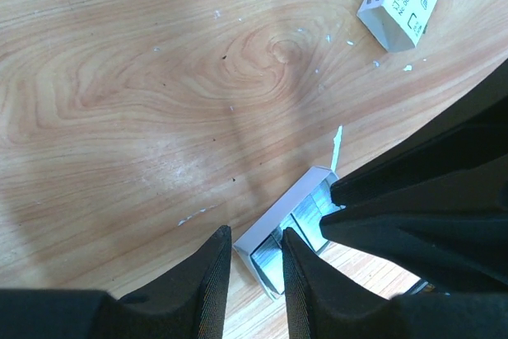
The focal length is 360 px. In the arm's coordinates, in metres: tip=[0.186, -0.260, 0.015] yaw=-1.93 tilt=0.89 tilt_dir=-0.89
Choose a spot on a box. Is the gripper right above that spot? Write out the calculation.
Box: at (394, 12)
Where the gripper would land: (254, 234)
Offset right in the picture ~ 0.066 m
Offset up in the picture ~ 0.097 m
Picture right, in the arm's axes = (cos(yaw), sin(yaw)) = (cos(-1.93), sin(-1.93)) = (-0.352, -0.936)
Picture up, in the arm's axes = (-sin(yaw), cos(yaw)) = (0.936, -0.352)
Move = offset right * picture right + offset up * picture up = 0.066 * (-0.352, -0.936) + 0.097 * (0.936, -0.352) = (0.068, -0.096) m
Target = tip + move = (0.186, -0.260) + (0.068, -0.096) = (0.254, -0.356) m
Distance to move = sqrt(0.068**2 + (-0.096)**2) = 0.118 m
Lined up (within 0.02 m)? 0.118 >= 0.02, so no
